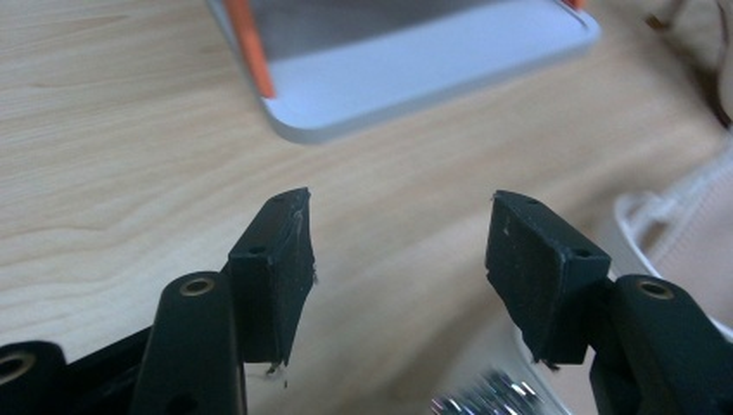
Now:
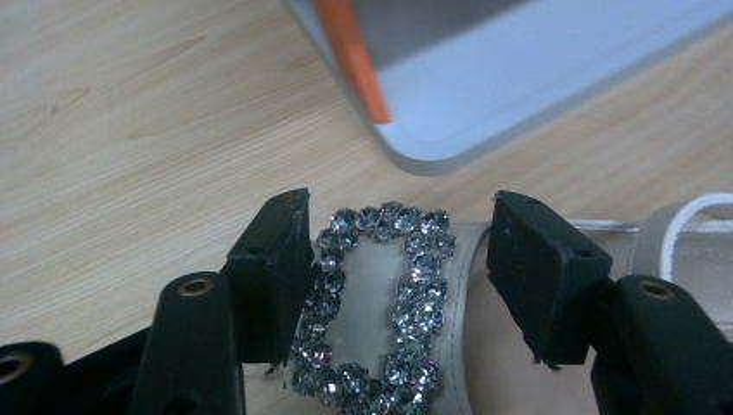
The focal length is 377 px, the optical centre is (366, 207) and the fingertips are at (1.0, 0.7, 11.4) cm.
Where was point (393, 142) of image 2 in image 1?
[275, 113]
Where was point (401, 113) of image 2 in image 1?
[287, 92]
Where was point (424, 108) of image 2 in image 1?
[306, 92]
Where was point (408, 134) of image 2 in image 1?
[290, 108]
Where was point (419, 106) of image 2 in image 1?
[302, 90]
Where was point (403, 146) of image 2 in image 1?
[283, 116]
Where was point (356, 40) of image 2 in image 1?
[249, 25]
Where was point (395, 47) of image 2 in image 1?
[291, 46]
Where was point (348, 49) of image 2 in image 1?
[245, 34]
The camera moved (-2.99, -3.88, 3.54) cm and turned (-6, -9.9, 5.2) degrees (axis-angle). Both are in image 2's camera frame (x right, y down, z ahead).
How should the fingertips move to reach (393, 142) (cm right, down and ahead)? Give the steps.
Same point in image 1: (275, 113)
Lens distortion: small
With the camera's turn undone = (275, 113) rotated by (6, 9.9, -5.2) degrees = (330, 79)
Shift in x = 330 − 393 = -63 px
Pixels from centre = 330 − 366 = -36 px
Depth = (focal length × move right − pixels from centre × move ahead) ÷ shift = (377 × (-2.99) − (-36) × 3.54) ÷ (-63) = (-1127.23 − (-127.44)) ÷ (-63) = -999.79 ÷ (-63) = 15.9 cm
Right of the camera = (x − centre x) × depth ÷ focal length = (393 − 366) × 15.9 ÷ 377 = 1.1 cm
Down from the camera = (y − centre y) × depth ÷ focal length = (142 − 207) × 15.9 ÷ 377 = -2.7 cm
Offset = (right, down, depth) − fingertips = (1.1, -2.7, 15.9) − (1.0, 0.7, 11.4) = (0.1, -3.4, 4.5) cm
Between the fingers? no
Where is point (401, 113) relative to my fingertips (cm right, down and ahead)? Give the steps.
Same point in image 1: (287, 92)
Lens distortion: small
With the camera's turn undone = (287, 92) rotated by (6, 9.9, -5.2) degrees = (340, 55)
Shift in x = 340 − 401 = -61 px
Pixels from centre = 340 − 366 = -26 px
Depth = (focal length × move right − pixels from centre × move ahead) ÷ shift = (377 × (-2.99) − (-26) × 3.54) ÷ (-61) = (-1127.23 − (-92.04)) ÷ (-61) = -1035.19 ÷ (-61) = 17.0 cm
Right of the camera = (x − centre x) × depth ÷ focal length = (401 − 366) × 17.0 ÷ 377 = 1.6 cm
Down from the camera = (y − centre y) × depth ÷ focal length = (113 − 207) × 17.0 ÷ 377 = -4.2 cm
Offset = (right, down, depth) − fingertips = (1.6, -4.2, 17.0) − (1.0, 0.7, 11.4) = (0.6, -4.9, 5.6) cm
Between the fingers? no
